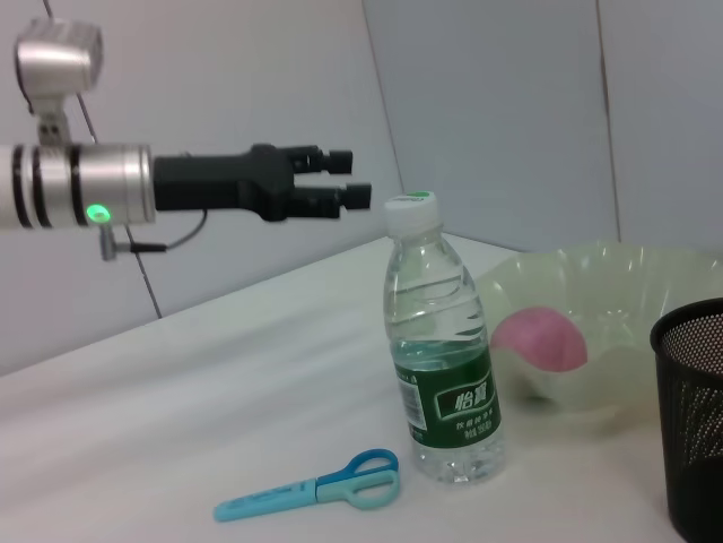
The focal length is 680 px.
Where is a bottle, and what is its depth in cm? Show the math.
Position in the image: (443, 362)
Opposite edges: (409, 195), (467, 482)
Apparent size = sqrt((467 - 409)^2 + (482 - 195)^2) = 293 px
Physical size ≈ 17.8 cm
Depth = focal length * physical size / apparent size = 680 * 17.8 / 293 = 41.3 cm
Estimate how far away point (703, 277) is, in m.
0.521
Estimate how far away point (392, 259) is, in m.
0.401
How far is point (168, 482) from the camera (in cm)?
49.4
